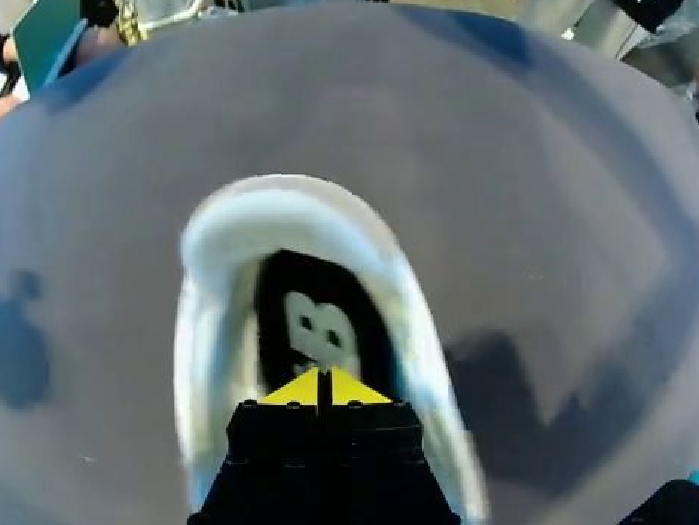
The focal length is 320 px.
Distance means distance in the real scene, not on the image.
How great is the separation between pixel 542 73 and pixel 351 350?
314 millimetres

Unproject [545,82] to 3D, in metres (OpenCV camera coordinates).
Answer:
(0.196, -0.171, 0.226)

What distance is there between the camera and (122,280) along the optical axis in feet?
0.562

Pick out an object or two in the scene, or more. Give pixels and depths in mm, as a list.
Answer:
- black foam insole [307,320]: 115 mm

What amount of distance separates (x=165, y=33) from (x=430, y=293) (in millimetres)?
348

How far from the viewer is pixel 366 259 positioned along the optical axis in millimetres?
75

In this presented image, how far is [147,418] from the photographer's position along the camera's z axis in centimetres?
15.5

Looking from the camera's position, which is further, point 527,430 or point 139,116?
point 139,116

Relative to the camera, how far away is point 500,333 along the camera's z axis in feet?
0.588

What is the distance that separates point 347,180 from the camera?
7.58 inches

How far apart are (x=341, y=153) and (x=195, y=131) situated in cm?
10.9

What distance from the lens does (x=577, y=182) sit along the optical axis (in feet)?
0.674

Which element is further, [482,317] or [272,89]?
[272,89]

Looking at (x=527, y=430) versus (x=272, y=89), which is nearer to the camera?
(x=527, y=430)

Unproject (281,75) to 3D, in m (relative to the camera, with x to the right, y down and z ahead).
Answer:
(-0.050, -0.145, 0.208)

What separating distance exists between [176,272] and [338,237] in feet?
0.496

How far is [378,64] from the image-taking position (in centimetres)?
21.5

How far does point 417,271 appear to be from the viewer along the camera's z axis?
0.603 feet
